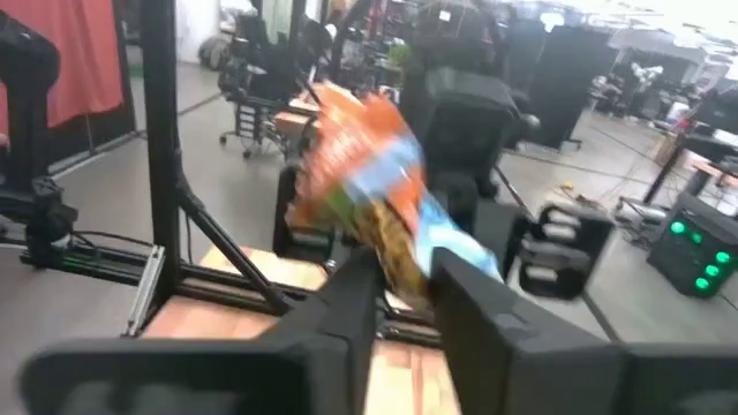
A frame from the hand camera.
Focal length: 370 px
Of pixel 533,172 and pixel 680,332, the more distant from the viewpoint is pixel 533,172.
Given pixel 243,188 and pixel 196,255, the farther one from the lens is pixel 243,188.
In camera coordinates, pixel 369,150 has a depth of 105mm.
Of pixel 93,274 and pixel 544,337, the one in front from the camera's view is pixel 544,337.
The distance of pixel 680,332 from pixel 544,337 is about 2955mm.
